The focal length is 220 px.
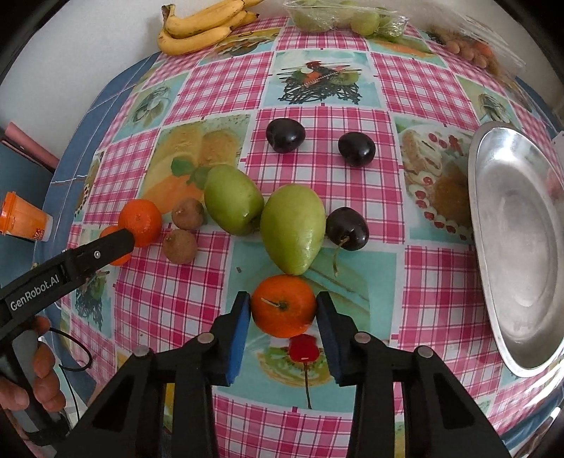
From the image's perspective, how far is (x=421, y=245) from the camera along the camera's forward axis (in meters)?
0.125

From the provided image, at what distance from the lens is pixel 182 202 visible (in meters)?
0.142

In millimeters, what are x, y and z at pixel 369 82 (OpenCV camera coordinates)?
(91, -163, 163)

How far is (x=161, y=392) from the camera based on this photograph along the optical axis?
2.22 inches

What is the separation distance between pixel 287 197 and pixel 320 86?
0.479 feet

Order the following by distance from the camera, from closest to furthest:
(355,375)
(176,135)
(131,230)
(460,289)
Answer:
(355,375) → (460,289) → (131,230) → (176,135)

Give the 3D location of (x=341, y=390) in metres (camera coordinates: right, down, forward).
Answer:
(0.039, 0.097, 0.113)

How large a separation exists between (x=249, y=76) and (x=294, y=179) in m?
0.157

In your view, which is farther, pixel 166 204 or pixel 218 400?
pixel 166 204

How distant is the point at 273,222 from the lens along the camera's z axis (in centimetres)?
11.5

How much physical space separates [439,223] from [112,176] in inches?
13.63

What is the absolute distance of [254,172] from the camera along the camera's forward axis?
0.161 meters

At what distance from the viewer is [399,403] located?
10.1cm

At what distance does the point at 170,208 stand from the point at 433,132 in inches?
9.68

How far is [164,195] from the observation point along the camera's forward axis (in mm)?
175

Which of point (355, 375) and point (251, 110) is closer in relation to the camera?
point (355, 375)

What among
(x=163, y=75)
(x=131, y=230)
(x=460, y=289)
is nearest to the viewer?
(x=460, y=289)

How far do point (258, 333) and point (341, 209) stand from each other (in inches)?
3.70

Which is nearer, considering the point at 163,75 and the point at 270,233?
the point at 270,233

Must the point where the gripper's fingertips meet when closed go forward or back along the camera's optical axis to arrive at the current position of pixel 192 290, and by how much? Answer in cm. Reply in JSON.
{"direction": "forward", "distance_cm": 1.9}

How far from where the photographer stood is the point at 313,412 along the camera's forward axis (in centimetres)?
11.1

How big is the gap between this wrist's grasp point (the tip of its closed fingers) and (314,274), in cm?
2.6

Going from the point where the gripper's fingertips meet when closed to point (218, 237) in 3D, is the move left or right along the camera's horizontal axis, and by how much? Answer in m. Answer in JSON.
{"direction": "left", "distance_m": 0.047}

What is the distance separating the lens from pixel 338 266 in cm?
13.4

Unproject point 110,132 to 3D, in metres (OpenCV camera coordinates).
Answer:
(-0.283, -0.182, 0.239)

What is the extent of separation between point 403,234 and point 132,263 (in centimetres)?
22.5

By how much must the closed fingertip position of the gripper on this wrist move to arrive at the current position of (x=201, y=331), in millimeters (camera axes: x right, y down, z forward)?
(-59, 28, 10)
